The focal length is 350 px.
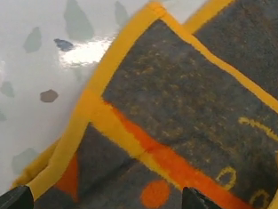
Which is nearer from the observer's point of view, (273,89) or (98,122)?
(98,122)

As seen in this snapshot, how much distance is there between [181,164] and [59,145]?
0.079 meters

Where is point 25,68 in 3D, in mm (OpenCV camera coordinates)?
(-68, -21, 205)

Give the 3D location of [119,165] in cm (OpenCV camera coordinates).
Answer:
(-1.2, 3.8, 21.3)

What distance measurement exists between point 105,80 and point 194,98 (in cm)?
5.9

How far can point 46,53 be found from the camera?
0.681 feet

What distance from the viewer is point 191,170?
0.225 metres

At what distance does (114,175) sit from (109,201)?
18 mm

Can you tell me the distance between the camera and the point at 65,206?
205 mm

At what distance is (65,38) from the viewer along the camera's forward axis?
20.9 cm

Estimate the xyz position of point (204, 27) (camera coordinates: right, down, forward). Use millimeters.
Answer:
(41, -48, 225)

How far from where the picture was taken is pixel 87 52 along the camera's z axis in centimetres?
21.2

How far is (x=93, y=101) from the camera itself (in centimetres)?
20.7

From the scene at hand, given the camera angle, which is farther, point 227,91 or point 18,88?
point 227,91

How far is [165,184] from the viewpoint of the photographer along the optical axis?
222 mm

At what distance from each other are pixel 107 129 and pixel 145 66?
0.045 m

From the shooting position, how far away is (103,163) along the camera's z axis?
21.0cm

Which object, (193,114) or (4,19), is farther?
(193,114)

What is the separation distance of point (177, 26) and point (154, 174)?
0.093 m

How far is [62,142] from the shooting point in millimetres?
201

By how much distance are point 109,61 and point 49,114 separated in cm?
4.9
